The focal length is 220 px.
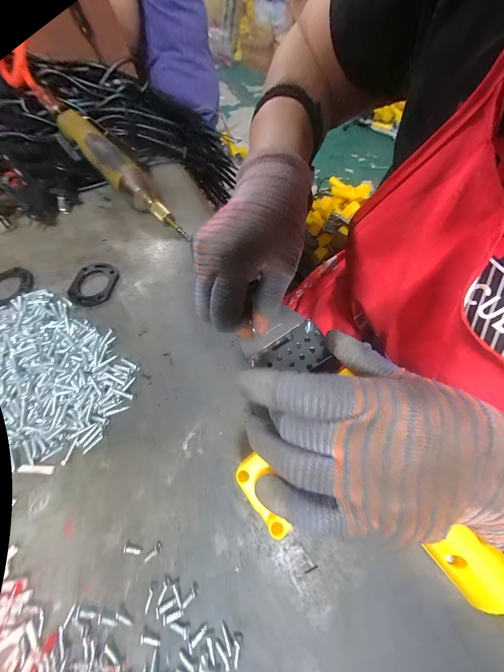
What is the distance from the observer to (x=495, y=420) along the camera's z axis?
0.112 meters

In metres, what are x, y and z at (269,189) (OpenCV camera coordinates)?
(0.012, -0.100, 0.154)

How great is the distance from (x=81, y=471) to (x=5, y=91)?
17.79 inches

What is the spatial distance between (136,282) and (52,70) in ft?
1.037

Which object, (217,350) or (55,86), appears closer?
(217,350)

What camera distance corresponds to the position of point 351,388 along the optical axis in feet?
0.355

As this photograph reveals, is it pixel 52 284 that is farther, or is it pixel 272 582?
pixel 52 284

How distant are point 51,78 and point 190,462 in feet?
1.692

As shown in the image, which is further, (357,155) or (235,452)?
(357,155)

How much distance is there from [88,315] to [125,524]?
0.201 m

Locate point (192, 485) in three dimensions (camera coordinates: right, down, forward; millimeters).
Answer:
(-48, 121, 182)

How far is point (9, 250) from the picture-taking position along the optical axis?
0.942ft

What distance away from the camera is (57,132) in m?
0.274

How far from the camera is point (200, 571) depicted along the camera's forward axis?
0.527ft

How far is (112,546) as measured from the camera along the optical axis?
0.168 meters

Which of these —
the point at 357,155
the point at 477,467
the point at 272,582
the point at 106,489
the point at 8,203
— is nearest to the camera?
the point at 477,467

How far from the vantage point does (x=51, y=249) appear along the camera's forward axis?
0.955 feet

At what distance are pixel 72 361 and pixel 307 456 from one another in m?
0.230

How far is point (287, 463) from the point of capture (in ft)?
0.378

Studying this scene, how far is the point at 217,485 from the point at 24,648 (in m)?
0.148

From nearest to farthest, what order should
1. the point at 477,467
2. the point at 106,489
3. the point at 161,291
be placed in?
the point at 477,467 < the point at 106,489 < the point at 161,291

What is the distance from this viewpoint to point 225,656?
0.460 ft

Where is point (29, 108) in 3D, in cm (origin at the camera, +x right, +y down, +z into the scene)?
(-28.4, -29.2, 28.8)
